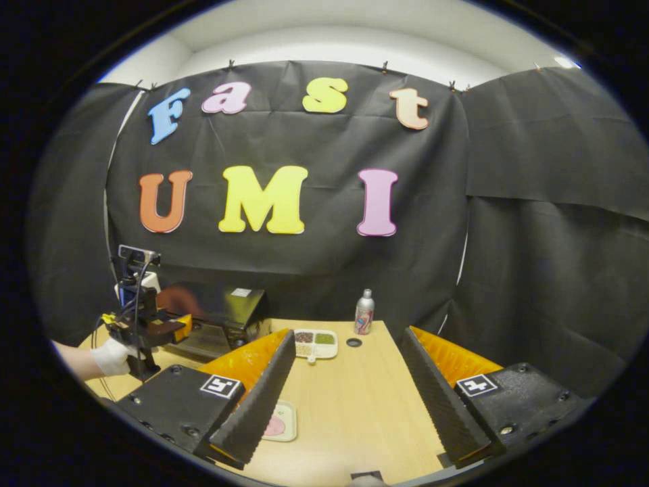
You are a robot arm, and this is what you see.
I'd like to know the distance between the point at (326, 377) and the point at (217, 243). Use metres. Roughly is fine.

around 0.69 m

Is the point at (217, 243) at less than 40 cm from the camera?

no

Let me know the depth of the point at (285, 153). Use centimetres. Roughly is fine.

around 82 cm

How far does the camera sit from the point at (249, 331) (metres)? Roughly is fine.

around 0.45 m

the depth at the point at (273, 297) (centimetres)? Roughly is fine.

around 86 cm

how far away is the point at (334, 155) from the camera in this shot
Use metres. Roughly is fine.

around 0.83 m

